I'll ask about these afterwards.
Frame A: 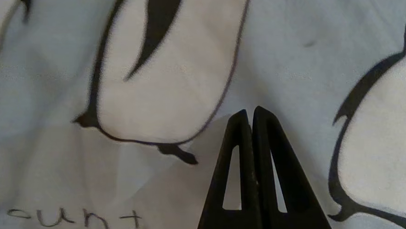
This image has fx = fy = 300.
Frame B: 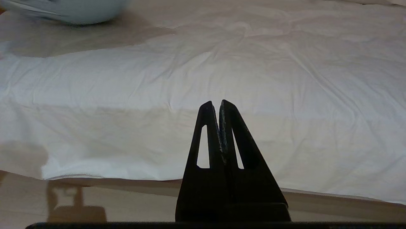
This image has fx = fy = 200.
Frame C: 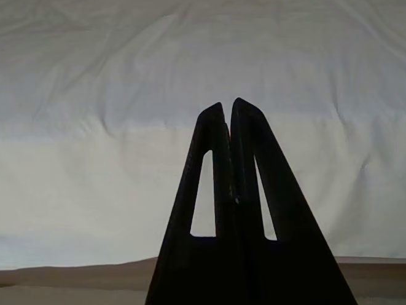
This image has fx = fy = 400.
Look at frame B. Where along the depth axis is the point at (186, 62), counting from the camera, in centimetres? 44.1
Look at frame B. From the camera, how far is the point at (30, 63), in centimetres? 45.6
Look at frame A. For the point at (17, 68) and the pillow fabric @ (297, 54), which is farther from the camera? point at (17, 68)
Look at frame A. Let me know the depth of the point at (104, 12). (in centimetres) 15.0
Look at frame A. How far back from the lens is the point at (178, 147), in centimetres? 13.7
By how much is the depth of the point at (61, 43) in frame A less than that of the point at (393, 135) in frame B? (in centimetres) 20.8
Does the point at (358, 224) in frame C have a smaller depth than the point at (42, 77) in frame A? no
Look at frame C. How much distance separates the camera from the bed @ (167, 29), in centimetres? 44.9
